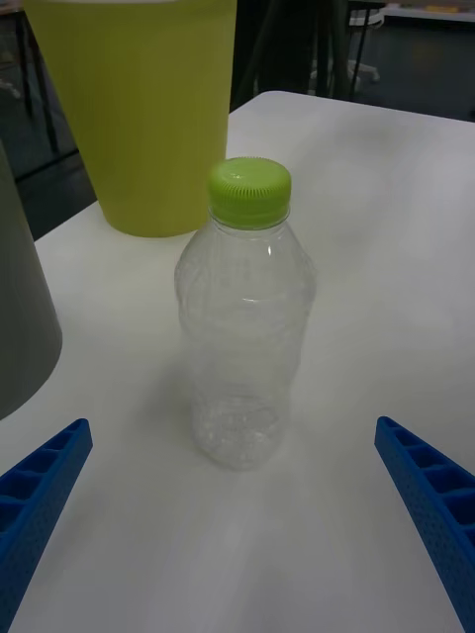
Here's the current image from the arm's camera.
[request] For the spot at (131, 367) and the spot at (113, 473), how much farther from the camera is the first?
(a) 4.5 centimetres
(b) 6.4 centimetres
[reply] (b)
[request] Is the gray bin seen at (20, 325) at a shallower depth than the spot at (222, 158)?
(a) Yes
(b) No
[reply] (a)
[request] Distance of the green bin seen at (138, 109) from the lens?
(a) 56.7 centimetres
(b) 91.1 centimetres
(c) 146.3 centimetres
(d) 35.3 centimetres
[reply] (d)
